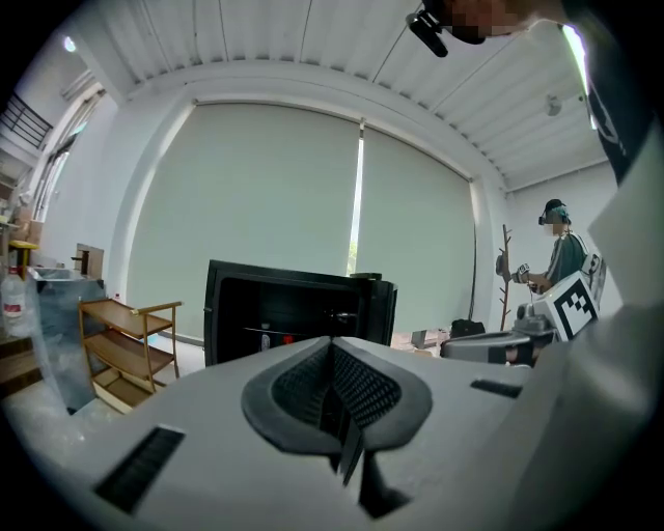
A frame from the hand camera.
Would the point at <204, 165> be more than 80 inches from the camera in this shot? No.
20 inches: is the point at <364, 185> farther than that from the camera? Yes.
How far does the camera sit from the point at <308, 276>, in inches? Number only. 13.3
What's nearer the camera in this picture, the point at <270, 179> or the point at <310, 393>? point at <310, 393>
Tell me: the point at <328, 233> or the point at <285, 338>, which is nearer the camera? point at <285, 338>
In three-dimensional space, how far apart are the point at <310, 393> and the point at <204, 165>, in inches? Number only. 59.6
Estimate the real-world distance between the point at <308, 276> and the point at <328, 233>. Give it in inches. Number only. 32.7
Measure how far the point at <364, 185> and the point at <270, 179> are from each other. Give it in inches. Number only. 30.0
